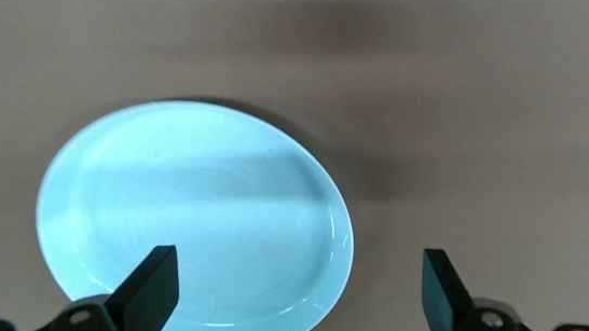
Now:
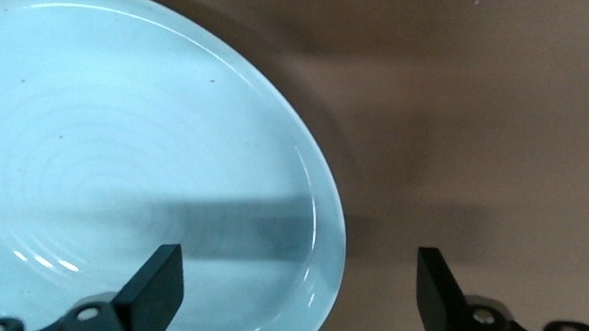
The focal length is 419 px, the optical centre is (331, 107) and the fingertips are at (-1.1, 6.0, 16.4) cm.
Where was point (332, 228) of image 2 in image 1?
[343, 227]
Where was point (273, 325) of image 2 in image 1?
[314, 294]
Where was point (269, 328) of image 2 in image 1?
[312, 296]
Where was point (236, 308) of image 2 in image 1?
[290, 288]
